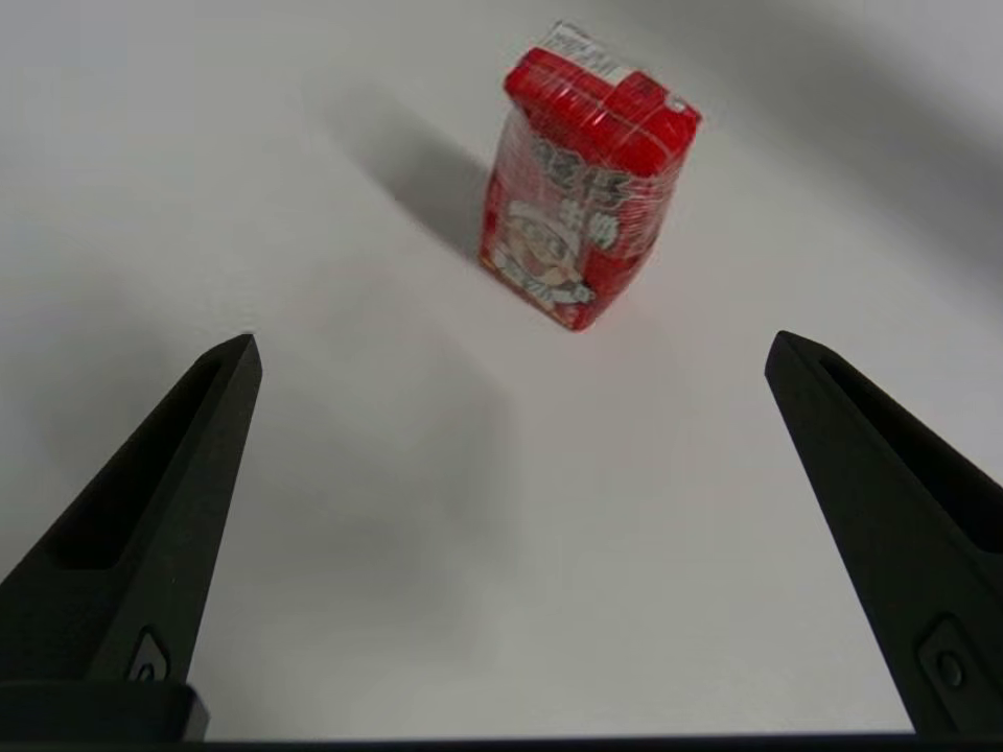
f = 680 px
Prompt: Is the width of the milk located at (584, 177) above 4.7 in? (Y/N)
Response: N

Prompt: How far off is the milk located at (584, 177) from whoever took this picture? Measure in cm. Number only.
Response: 18

